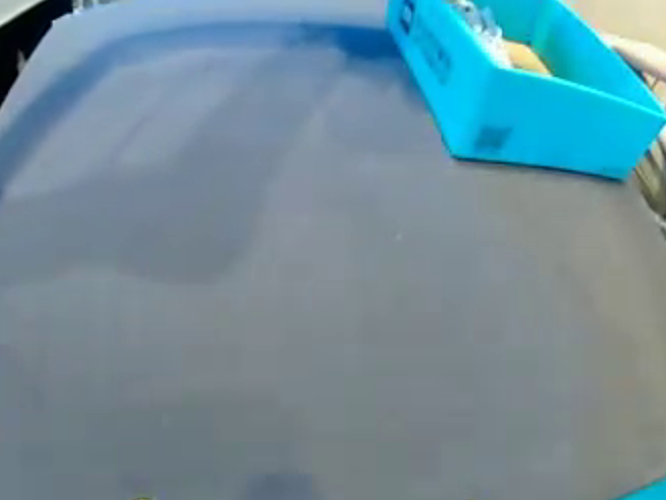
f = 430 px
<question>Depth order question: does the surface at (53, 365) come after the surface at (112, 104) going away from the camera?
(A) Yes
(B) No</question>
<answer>(B)</answer>
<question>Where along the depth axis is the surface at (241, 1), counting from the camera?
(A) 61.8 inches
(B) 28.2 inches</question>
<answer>(B)</answer>
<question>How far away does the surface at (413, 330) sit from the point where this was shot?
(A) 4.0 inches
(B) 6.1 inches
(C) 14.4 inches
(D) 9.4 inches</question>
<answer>(C)</answer>
